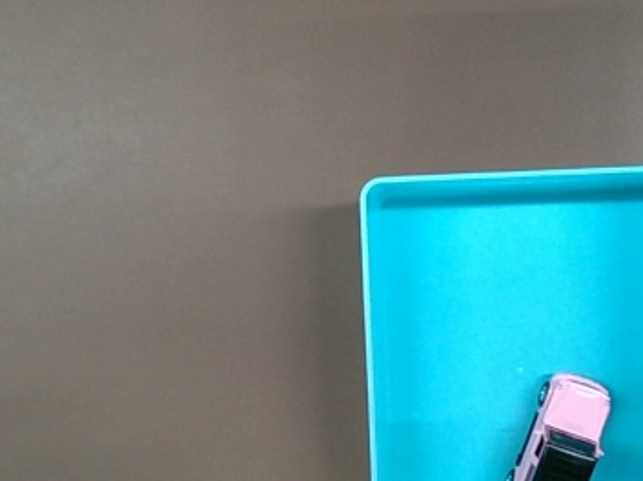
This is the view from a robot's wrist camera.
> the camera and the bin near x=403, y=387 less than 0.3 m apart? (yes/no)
no
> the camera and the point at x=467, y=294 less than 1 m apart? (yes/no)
yes
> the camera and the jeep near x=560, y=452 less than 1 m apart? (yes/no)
yes
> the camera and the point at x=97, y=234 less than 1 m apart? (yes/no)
yes
